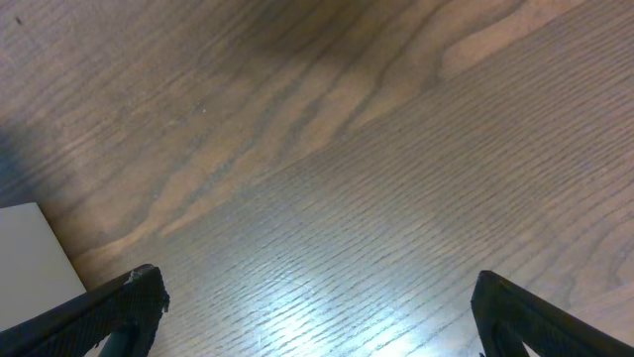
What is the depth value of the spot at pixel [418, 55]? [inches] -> 8.2 in
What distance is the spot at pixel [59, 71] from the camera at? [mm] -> 221 mm
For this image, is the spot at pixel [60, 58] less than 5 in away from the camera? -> No
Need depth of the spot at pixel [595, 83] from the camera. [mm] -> 205 mm
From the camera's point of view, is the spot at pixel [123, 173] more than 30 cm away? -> No
